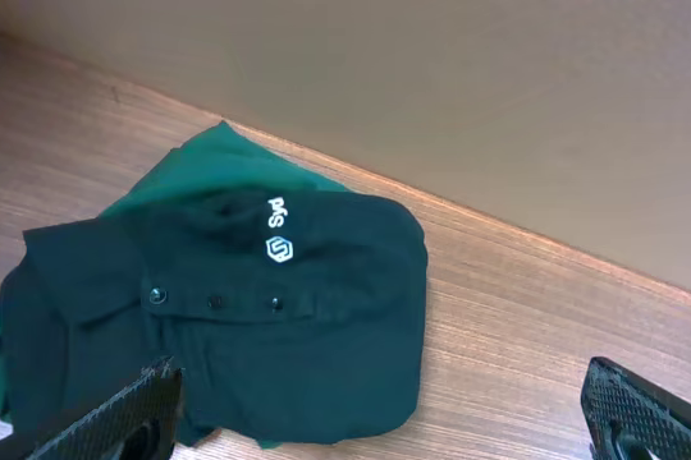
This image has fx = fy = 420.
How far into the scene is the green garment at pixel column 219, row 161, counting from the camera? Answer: Looks like 390 millimeters.
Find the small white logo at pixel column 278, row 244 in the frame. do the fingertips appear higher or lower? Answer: In the frame, the fingertips appear lower than the small white logo at pixel column 278, row 244.
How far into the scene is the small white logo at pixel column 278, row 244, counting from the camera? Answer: Looks like 336 millimeters.
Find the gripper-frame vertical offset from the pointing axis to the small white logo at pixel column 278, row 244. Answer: Move 86 millimeters down.
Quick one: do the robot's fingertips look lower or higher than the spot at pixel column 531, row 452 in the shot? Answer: The robot's fingertips are higher in the shot.
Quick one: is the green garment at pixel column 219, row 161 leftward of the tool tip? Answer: Yes
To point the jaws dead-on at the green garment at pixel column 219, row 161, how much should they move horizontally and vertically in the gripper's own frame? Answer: The gripper should go 156 millimeters left and 41 millimeters down.
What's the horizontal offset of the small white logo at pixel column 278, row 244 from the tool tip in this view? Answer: Roughly 86 millimeters left.
